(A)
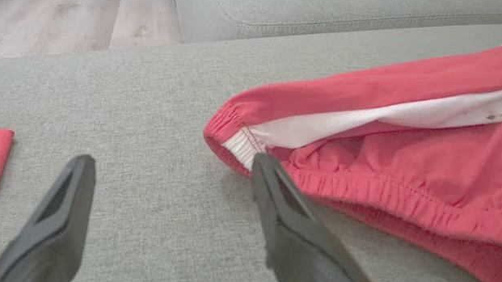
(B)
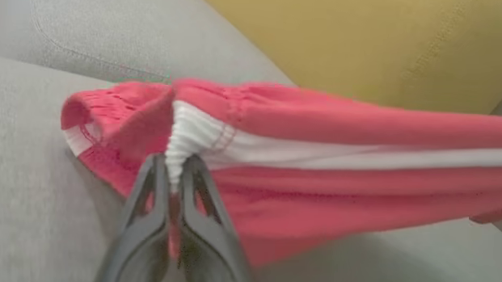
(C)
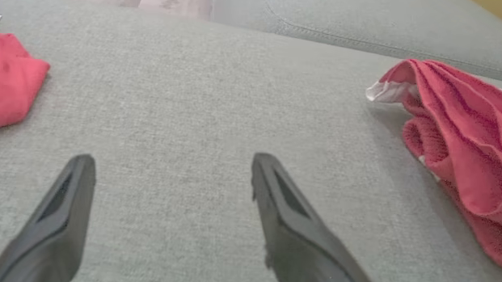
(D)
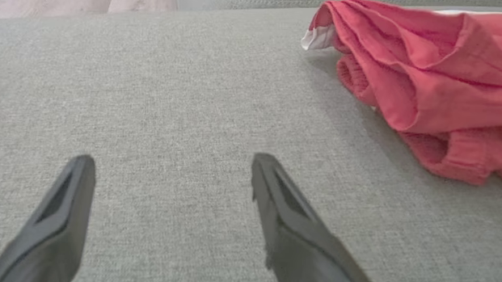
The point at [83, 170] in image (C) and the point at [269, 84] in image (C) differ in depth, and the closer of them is the point at [83, 170] in image (C).
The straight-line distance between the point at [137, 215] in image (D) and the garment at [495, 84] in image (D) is 17.0 cm.
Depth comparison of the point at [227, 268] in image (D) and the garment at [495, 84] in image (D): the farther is the garment at [495, 84] in image (D).
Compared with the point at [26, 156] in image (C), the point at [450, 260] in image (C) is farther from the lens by 3.1 cm.
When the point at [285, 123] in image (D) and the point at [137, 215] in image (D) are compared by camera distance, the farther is the point at [285, 123] in image (D).
